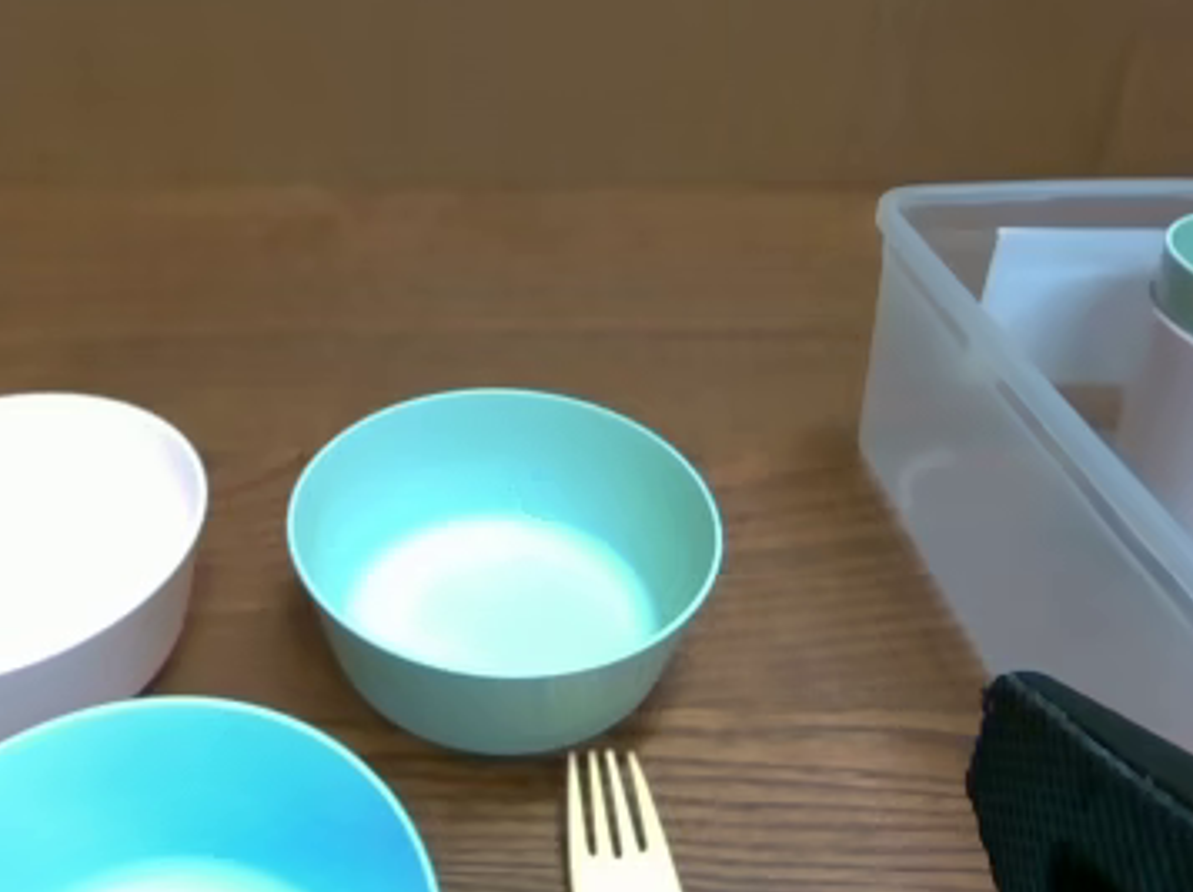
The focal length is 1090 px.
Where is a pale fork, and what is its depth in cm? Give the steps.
Pixel: (623, 836)
Edge pixels: (570, 839), (663, 834)
Size in the image = √((663 - 570)² + (839 - 834)²) = 93 px
Real size ≈ 2.3 cm
Distance = focal length × real size / size in the image = 1090 × 2.3 / 93 = 27.0 cm
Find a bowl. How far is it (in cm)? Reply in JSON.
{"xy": [502, 532], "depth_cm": 35.4}
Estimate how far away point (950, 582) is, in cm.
33.4
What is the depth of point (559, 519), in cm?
35.2
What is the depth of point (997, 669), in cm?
30.9
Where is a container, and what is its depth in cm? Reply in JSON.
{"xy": [987, 392], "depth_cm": 29.3}
